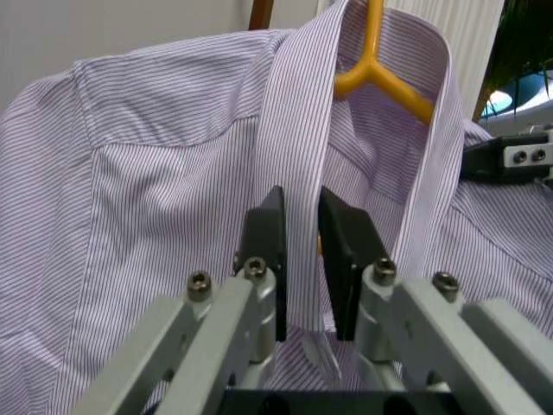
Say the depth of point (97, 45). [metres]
0.475 metres

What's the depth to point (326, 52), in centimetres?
15.1 centimetres

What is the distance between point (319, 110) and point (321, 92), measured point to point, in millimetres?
7 millimetres

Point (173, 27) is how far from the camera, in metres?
0.589 metres

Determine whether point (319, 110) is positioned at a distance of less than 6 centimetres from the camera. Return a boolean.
False

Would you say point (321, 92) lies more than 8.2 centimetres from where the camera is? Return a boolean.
True

